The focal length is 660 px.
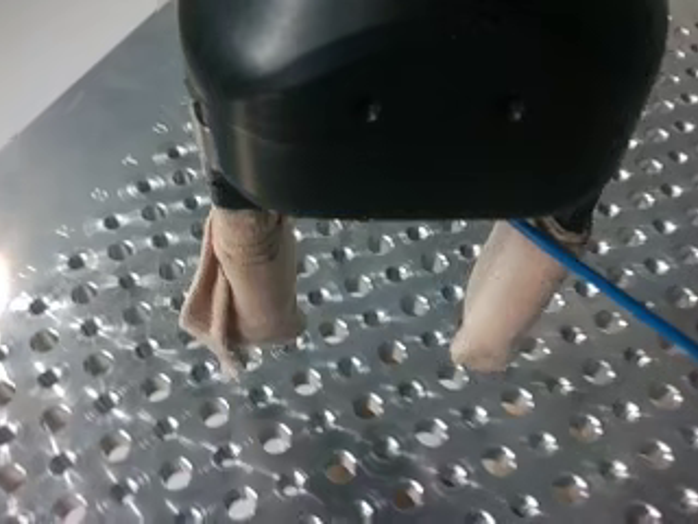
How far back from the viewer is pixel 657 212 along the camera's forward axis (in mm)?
246

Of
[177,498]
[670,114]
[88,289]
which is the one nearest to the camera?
[177,498]

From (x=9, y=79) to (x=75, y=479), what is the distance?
189mm

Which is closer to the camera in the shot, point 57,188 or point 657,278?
point 657,278

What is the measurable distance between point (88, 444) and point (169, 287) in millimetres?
57

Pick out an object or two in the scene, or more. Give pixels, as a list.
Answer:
- cable (646,319)

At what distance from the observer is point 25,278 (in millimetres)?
222

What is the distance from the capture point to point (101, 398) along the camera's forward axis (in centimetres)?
19.6

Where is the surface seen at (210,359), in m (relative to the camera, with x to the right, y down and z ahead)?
(-0.043, 0.030, 0.205)

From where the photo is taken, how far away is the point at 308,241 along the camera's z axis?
0.23 m

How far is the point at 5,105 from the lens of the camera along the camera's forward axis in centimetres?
27.9

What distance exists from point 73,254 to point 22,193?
38 mm

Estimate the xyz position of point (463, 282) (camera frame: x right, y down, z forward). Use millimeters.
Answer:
(39, 7, 225)

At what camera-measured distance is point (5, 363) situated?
0.20 metres

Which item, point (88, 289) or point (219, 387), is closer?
point (219, 387)

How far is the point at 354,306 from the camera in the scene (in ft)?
0.72

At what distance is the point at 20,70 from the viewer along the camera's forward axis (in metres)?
0.29

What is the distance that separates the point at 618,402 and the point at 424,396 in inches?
2.30
